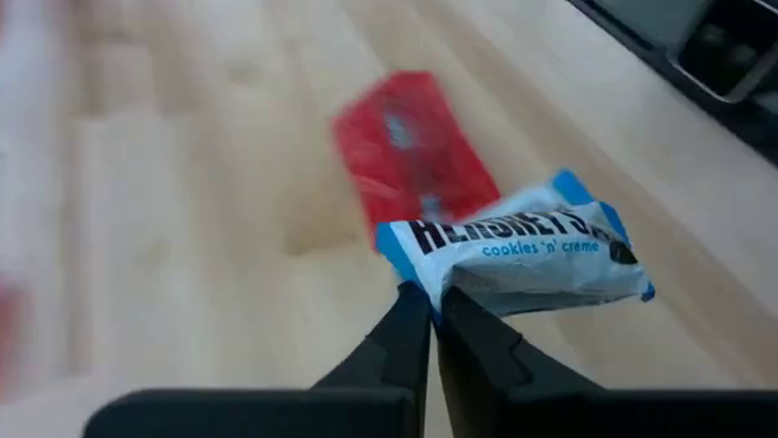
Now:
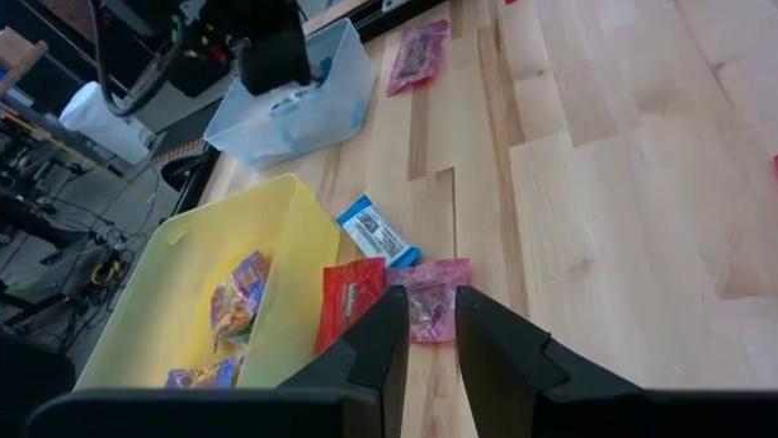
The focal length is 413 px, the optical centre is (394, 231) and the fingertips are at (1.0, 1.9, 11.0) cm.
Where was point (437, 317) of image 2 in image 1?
out of view
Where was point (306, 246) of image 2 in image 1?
out of view
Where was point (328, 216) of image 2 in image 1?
out of view
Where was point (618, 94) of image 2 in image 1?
[211, 63]
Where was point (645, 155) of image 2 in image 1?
[230, 125]
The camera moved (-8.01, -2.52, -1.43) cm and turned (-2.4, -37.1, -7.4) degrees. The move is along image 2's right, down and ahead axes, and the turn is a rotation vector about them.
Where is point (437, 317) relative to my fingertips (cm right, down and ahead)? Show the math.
In image 1: out of view, so can't triangulate
Estimated depth ≈ 25.4 cm
Right of the camera = (x - centre x) · depth / focal length = (437 - 394) · 25.4 / 413 = 2.6 cm
Down from the camera = (y - centre y) · depth / focal length = (317 - 231) · 25.4 / 413 = 5.3 cm
From the fingertips = (right, down, depth) - fingertips = (2.6, 5.3, 25.4) - (1.0, 1.9, 11.0) = (1.6, 3.4, 14.4) cm
Between the fingers? no
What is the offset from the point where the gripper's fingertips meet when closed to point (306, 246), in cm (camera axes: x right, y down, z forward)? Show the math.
In image 1: out of view, so can't triangulate
Estimated depth ≈ 30.4 cm
Right of the camera = (x - centre x) · depth / focal length = (306 - 394) · 30.4 / 413 = -6.5 cm
Down from the camera = (y - centre y) · depth / focal length = (246 - 231) · 30.4 / 413 = 1.1 cm
From the fingertips = (right, down, depth) - fingertips = (-6.5, 1.1, 30.4) - (1.0, 1.9, 11.0) = (-7.5, -0.8, 19.4) cm
Between the fingers? no
